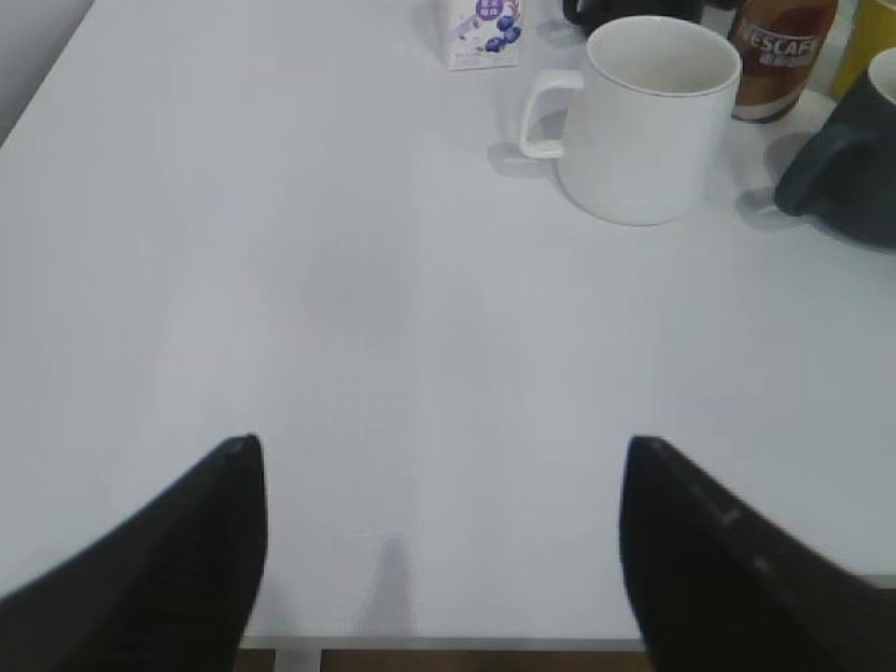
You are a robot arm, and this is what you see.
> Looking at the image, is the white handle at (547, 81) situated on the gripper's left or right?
Right.
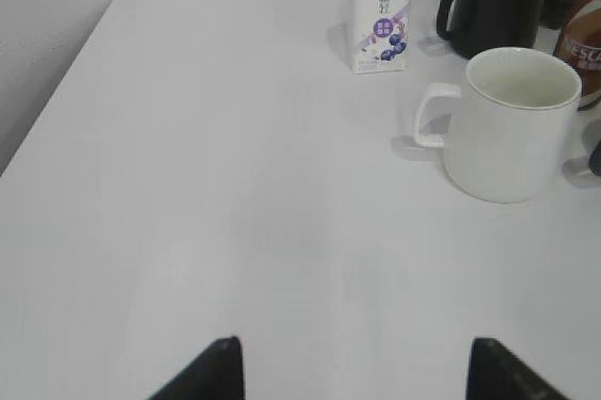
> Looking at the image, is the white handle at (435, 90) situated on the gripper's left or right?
Right.
